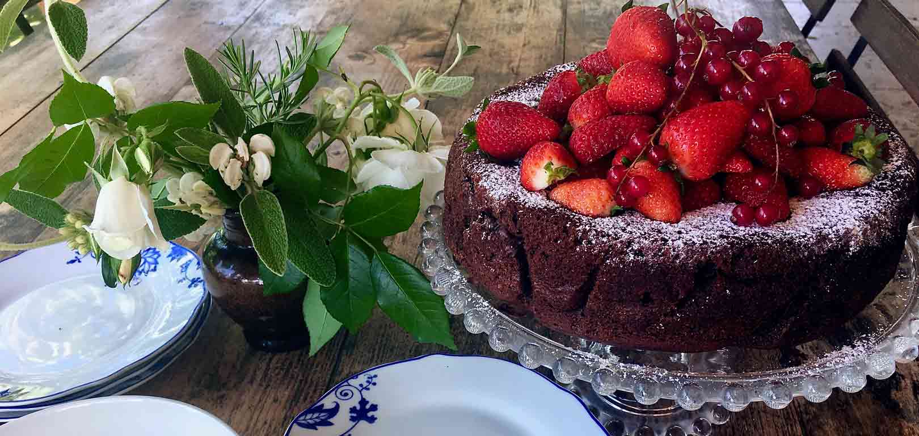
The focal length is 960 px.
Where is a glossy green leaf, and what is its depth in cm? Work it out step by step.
Position in the image: (350, 283)
Endpoints: (348, 232), (352, 332)
Size in the image = sqrt((352 - 348)^2 + (332 - 232)^2) = 100 px
Actual size ≈ 5.3 cm
Distance = focal length * actual size / size in the image = 960 * 5.3 / 100 = 50.9 cm
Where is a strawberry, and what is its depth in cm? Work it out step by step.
Position in the image: (705, 137)
Endpoints: (673, 161), (746, 107)
Size in the image = sqrt((746 - 673)^2 + (161 - 107)^2) = 91 px
Actual size ≈ 4.7 cm
Distance = focal length * actual size / size in the image = 960 * 4.7 / 91 = 49.6 cm
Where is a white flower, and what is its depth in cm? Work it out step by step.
Position in the image: (125, 220)
Endpoints: (112, 180), (135, 255)
Size in the image = sqrt((135 - 112)^2 + (255 - 180)^2) = 78 px
Actual size ≈ 3.5 cm
Distance = focal length * actual size / size in the image = 960 * 3.5 / 78 = 43.1 cm
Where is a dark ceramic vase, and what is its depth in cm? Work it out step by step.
Position in the image: (249, 294)
Endpoints: (214, 234), (291, 349)
Size in the image = sqrt((291 - 214)^2 + (349 - 234)^2) = 138 px
Actual size ≈ 7.8 cm
Distance = focal length * actual size / size in the image = 960 * 7.8 / 138 = 54.3 cm
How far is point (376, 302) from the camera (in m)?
0.524
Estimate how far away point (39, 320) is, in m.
0.570
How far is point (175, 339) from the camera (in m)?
0.534
